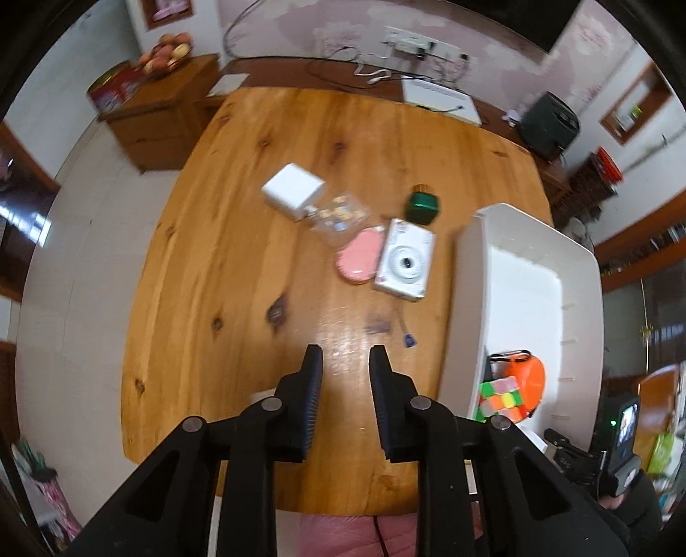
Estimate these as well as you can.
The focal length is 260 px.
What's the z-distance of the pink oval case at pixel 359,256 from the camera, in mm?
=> 295 millimeters
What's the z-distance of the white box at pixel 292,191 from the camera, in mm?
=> 292 millimeters
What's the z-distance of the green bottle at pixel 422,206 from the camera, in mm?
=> 300 millimeters
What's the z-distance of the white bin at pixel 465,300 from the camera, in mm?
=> 266 millimeters
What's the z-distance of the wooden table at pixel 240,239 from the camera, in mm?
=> 301 millimeters
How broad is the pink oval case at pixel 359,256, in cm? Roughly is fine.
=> 4 centimeters
